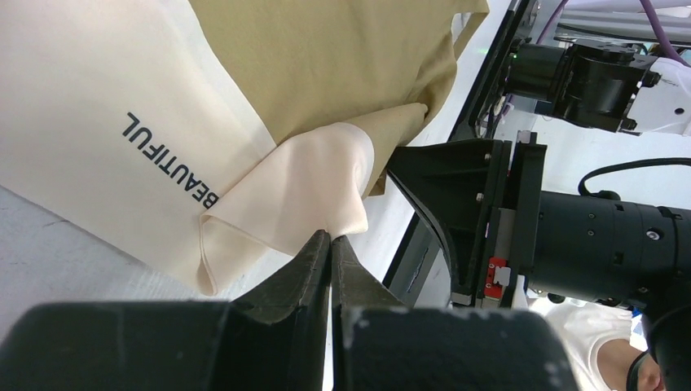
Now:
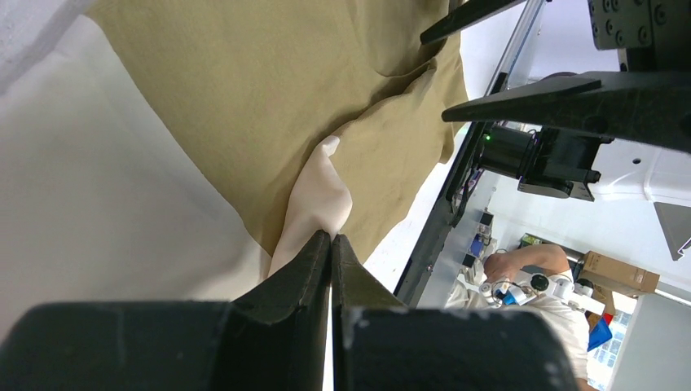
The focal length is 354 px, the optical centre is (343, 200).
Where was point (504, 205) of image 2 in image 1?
hidden
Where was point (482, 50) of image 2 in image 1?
out of view
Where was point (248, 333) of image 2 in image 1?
on the gripper
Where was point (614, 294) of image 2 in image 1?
hidden
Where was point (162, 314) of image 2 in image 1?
on the gripper
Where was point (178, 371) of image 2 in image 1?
on the gripper
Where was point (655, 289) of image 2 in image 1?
out of view
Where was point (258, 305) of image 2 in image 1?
on the gripper
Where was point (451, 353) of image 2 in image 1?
on the gripper
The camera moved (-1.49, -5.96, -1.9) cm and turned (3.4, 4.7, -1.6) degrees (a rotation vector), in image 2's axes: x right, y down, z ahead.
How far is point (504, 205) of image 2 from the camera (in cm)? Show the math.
Match in image 1: hidden, so can't triangulate
Depth by eye ≈ 227.7 cm
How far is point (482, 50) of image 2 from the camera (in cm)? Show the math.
Match in image 1: out of view, so can't triangulate
Depth by eye ≈ 34.7 cm
